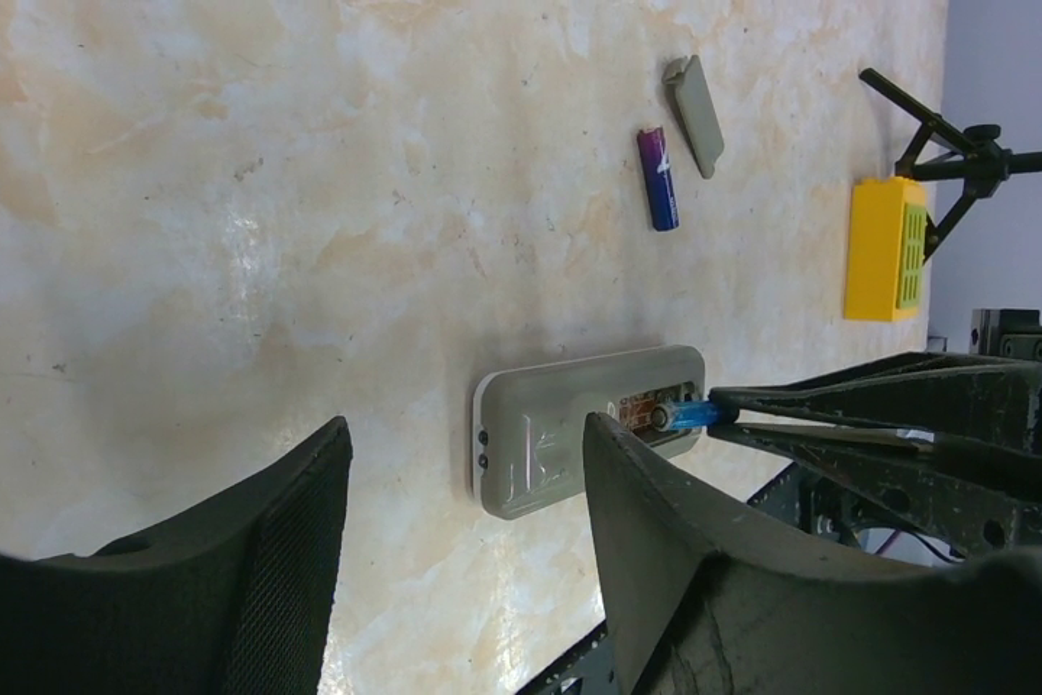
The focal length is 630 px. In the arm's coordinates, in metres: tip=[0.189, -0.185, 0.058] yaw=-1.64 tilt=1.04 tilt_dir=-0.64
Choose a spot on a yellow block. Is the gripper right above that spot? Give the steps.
Yellow block: at (889, 201)
Spot straight below the gripper: (365, 406)
Gap right in the image: about 0.412 m
Gap up in the image: about 0.105 m
Image right, in the arm's axes = (cos(yaw), sin(yaw)) = (cos(-1.64), sin(-1.64)) = (-0.069, -0.998)
Image up, in the arm's axes = (-sin(yaw), cos(yaw)) = (0.998, -0.069)
Move = gap right * image right + gap up * image up = 0.412 * (-0.069, -0.998) + 0.105 * (0.998, -0.069) = (0.076, -0.418) m
Target = tip + move = (0.189, -0.185) + (0.076, -0.418) = (0.265, -0.603) m
Length of the move = sqrt(0.076^2 + (-0.418)^2) = 0.425 m
Lined up (within 0.02 m)? 0.425 >= 0.02, so no
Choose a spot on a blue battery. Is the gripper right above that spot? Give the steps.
Blue battery: at (651, 141)
Spot straight below the gripper: (365, 406)
Gap right in the image: about 0.132 m
Gap up in the image: about 0.097 m
Image right, in the arm's axes = (cos(yaw), sin(yaw)) = (cos(-1.64), sin(-1.64)) = (-0.069, -0.998)
Image up, in the arm's axes = (-sin(yaw), cos(yaw)) = (0.998, -0.069)
Move = gap right * image right + gap up * image up = 0.132 * (-0.069, -0.998) + 0.097 * (0.998, -0.069) = (0.088, -0.138) m
Target = tip + move = (0.189, -0.185) + (0.088, -0.138) = (0.277, -0.323) m
Length of the move = sqrt(0.088^2 + (-0.138)^2) = 0.164 m
Lined up (within 0.02 m)? 0.164 >= 0.02, so no
